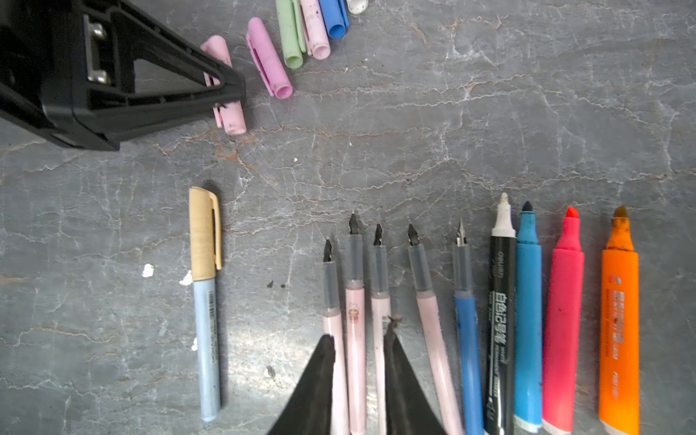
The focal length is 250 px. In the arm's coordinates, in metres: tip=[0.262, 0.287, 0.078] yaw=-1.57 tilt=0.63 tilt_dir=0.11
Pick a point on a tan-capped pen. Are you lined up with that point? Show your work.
Tan-capped pen: at (205, 301)
Going straight down, the gripper lands at: (362, 316)
Gap right in the picture ≈ -0.098 m
Gap up in the picture ≈ 0.007 m
Picture right, in the arm's axes = (cos(yaw), sin(yaw)) = (cos(-1.57), sin(-1.57)) = (0.001, -1.000)
Picture up, in the arm's axes = (-sin(yaw), cos(yaw)) = (1.000, 0.001)
Move = gap right × picture right + gap up × picture up = -0.098 × (0.001, -1.000) + 0.007 × (1.000, 0.001) = (0.007, 0.098) m
Target = tip + move = (0.262, 0.287) + (0.007, 0.098) = (0.269, 0.385) m
Length of the move = √(0.007² + 0.098²) = 0.098 m
Lined up (within 0.02 m)? 0.098 ≥ 0.02, so no
